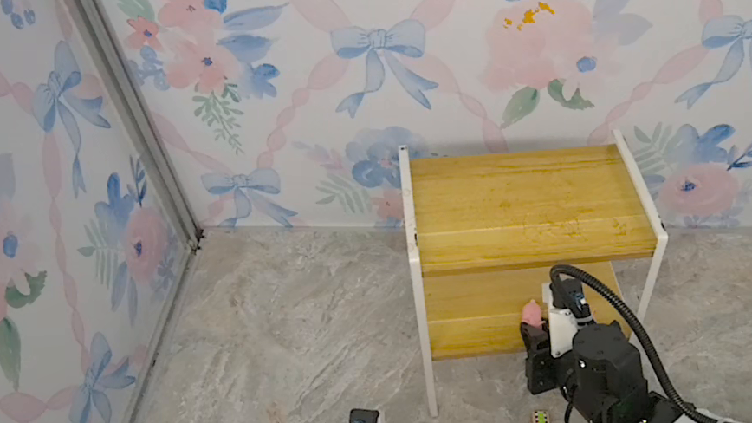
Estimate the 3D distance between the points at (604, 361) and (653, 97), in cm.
56.7
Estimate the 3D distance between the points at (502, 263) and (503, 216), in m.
0.074
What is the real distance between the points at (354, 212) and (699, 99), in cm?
63.4
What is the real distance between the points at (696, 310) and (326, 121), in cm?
70.6
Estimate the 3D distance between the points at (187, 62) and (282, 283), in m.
0.384
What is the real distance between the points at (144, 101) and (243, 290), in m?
0.342
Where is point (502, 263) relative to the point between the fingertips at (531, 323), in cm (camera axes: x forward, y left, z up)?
-14.4, 4.9, 7.5
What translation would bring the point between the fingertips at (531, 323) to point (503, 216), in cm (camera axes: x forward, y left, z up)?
-9.9, 4.4, 13.4
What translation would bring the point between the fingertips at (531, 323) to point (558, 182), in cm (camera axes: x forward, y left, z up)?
-6.0, -2.8, 18.2
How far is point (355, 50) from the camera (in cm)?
98.3
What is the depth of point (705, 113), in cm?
105.8
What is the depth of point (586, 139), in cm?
109.6
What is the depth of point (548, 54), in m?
0.992
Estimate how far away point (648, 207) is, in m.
0.757
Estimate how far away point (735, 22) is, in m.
0.949
